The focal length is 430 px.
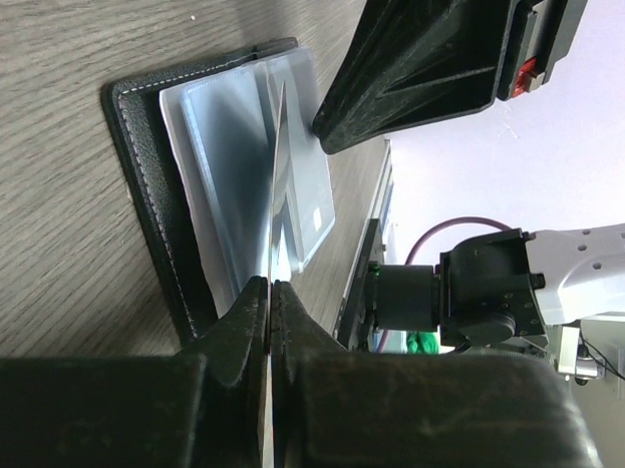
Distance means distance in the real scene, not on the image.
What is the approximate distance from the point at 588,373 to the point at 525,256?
66.4cm

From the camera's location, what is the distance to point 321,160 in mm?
228

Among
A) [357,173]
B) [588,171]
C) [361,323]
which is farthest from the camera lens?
[588,171]

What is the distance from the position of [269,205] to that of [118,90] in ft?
0.26

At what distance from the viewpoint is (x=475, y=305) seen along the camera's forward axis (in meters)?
0.36

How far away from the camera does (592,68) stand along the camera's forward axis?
0.55 m

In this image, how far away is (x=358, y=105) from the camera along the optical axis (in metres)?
0.19

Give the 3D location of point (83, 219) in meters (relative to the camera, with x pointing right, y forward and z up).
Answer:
(-0.055, 0.099, 0.003)

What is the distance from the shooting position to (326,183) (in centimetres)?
23.5

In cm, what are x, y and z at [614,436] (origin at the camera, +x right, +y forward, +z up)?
(56.0, 85.0, -37.8)

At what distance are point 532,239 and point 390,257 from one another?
28.2 cm

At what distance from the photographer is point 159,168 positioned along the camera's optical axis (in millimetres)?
121

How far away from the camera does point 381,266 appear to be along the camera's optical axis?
42.8cm

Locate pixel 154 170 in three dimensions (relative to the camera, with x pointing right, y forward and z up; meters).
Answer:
(-0.045, 0.119, 0.018)

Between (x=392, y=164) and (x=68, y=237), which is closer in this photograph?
(x=68, y=237)

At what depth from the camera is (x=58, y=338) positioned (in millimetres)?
91

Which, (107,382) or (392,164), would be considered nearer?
(107,382)

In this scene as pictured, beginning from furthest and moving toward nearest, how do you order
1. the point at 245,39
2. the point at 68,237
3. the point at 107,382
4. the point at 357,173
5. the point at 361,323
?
the point at 357,173 > the point at 361,323 > the point at 245,39 > the point at 68,237 > the point at 107,382

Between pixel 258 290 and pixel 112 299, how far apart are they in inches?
1.64

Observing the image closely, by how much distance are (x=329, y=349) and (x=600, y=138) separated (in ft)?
2.12

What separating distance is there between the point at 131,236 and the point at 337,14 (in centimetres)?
31.3

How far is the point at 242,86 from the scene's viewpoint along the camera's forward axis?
15.6 cm

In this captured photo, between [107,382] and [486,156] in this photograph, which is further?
[486,156]
